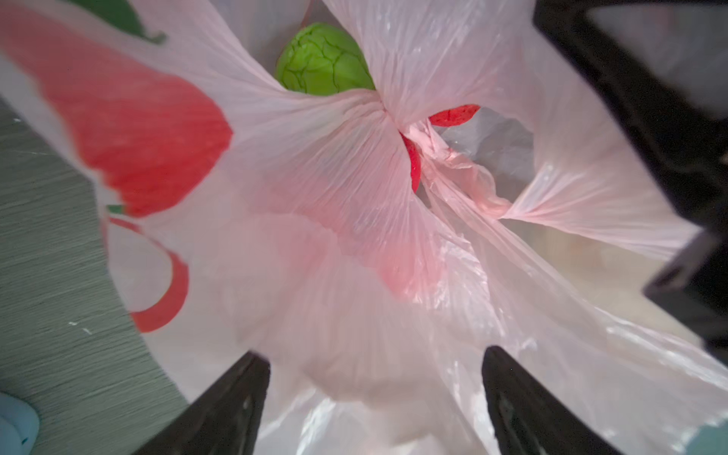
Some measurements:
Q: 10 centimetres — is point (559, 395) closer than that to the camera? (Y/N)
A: N.
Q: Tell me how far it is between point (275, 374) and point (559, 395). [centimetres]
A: From point (275, 374) to point (559, 395) it is 20.5 centimetres.
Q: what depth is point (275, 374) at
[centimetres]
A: From the lens, point (275, 374) is about 16.3 centimetres away.
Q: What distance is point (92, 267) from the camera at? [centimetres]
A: Looking through the camera, point (92, 267) is about 19.3 centimetres away.
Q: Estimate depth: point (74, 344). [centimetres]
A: The camera is separated from point (74, 344) by 19.9 centimetres.
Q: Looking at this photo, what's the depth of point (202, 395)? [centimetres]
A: From the viewpoint of this photo, point (202, 395) is 7.0 centimetres away.
